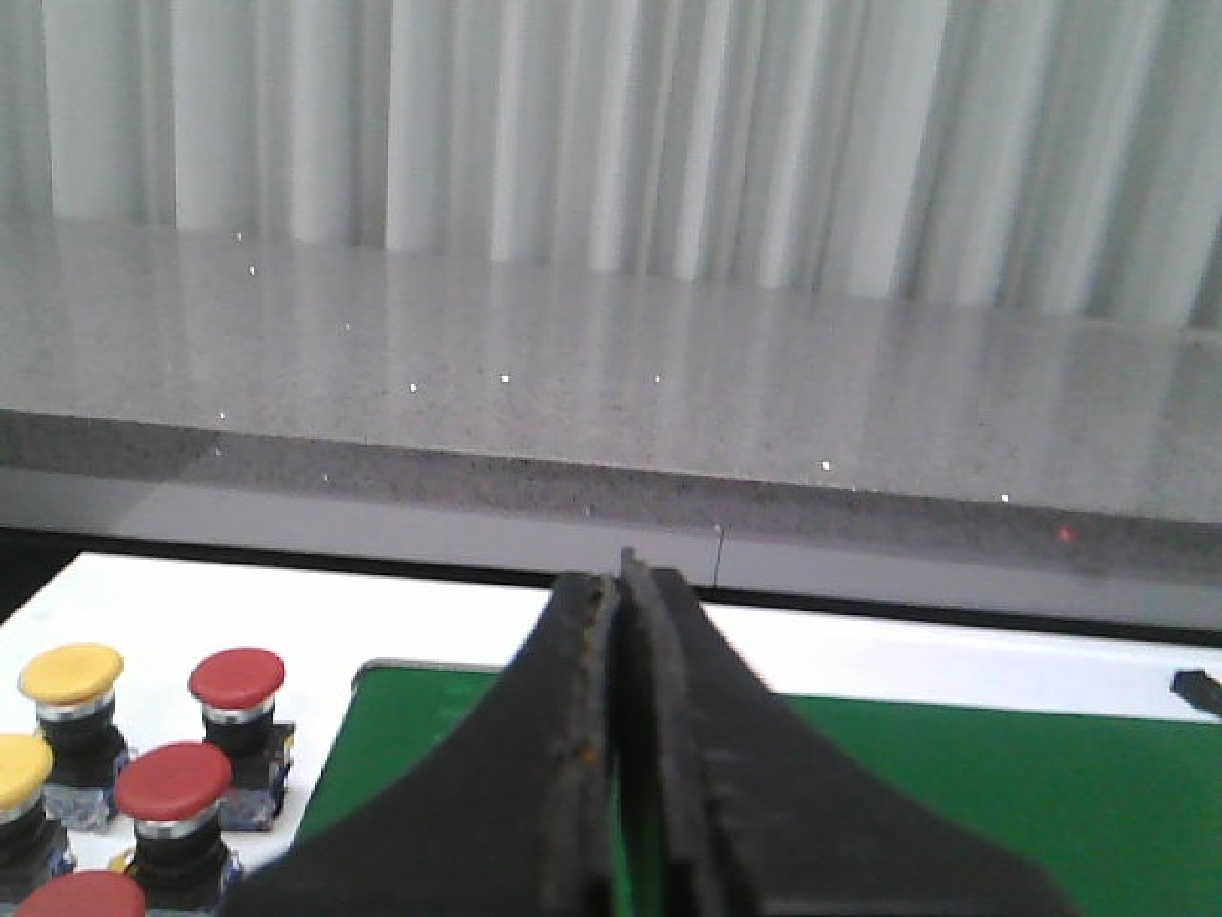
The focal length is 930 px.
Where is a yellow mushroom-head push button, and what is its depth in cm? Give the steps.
Position in the image: (69, 679)
Endpoints: (69, 644), (81, 829)
Size in pixels = √((81 - 69)² + (829 - 644)²) = 185 px
Actual size ≈ 8.0 cm
Distance = focal length · actual size / size in pixels = 930 · 8.0 / 185 = 40.2 cm
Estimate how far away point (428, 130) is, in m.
1.072
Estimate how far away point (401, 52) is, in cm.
103.5
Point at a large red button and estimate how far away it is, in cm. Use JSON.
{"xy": [121, 889], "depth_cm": 29.1}
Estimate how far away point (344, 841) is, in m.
0.061
